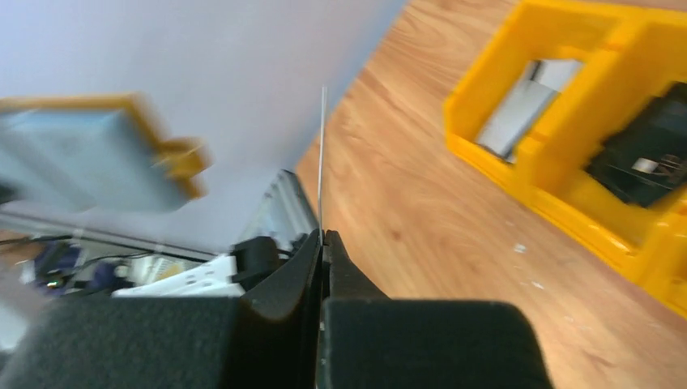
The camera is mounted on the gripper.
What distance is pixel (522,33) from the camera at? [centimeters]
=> Roughly 37.4 centimeters
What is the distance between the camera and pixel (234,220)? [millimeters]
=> Roughly 856 millimeters
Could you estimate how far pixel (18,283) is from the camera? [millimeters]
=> Roughly 430 millimeters
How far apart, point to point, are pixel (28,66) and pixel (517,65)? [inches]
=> Roughly 27.7 inches
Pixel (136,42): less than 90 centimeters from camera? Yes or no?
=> Yes
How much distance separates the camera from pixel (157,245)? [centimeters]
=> Roughly 79.5 centimeters
